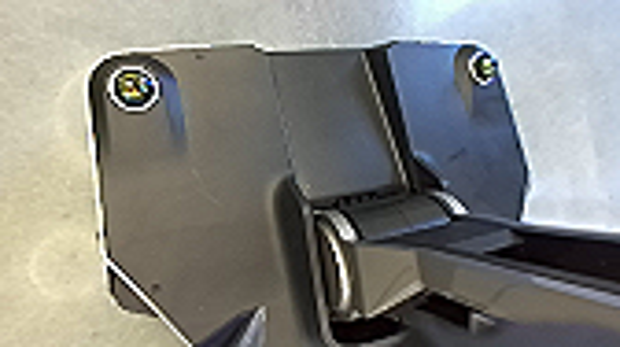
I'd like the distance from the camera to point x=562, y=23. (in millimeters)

The depth is 1106 millimeters.

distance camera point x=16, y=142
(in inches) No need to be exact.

I'd estimate 24 inches.

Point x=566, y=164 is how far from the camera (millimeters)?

About 1082 millimeters from the camera.

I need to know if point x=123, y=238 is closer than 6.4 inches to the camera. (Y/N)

N

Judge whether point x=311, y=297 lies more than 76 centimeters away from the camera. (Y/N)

N

